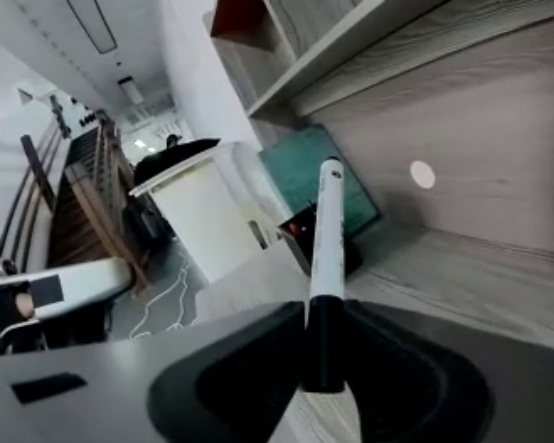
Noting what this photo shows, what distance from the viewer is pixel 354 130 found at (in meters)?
0.45

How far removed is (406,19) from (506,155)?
19.6 centimetres

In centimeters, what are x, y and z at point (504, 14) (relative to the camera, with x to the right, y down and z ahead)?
(20.0, -18.2, 12.4)

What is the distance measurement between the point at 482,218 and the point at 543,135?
15.7 cm

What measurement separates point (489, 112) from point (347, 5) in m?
0.24

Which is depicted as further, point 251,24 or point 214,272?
point 214,272

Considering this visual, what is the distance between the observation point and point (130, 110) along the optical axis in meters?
4.14

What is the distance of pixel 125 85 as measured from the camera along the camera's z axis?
10.141ft

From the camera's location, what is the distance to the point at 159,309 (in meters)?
1.88

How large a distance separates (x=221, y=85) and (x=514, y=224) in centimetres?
120.3

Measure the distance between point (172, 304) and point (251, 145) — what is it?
1.34 metres

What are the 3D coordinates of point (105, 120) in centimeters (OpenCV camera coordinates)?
(-293.2, -156.3, 374.4)

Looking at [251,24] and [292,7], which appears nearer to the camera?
[292,7]

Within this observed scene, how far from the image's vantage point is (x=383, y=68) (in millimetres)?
289

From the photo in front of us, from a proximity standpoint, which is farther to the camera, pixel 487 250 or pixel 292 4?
pixel 487 250

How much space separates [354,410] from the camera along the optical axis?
233 millimetres

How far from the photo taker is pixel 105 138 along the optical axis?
3.46m

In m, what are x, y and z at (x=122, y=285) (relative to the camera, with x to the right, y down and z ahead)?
(-0.118, 0.051, 0.185)

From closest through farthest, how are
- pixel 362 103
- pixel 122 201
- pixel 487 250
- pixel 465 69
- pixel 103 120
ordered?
1. pixel 465 69
2. pixel 487 250
3. pixel 362 103
4. pixel 122 201
5. pixel 103 120

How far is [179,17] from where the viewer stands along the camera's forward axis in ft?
3.89

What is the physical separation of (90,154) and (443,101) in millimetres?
4237

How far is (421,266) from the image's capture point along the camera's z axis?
13.82 inches

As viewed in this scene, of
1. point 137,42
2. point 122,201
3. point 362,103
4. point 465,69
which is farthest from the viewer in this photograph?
point 122,201
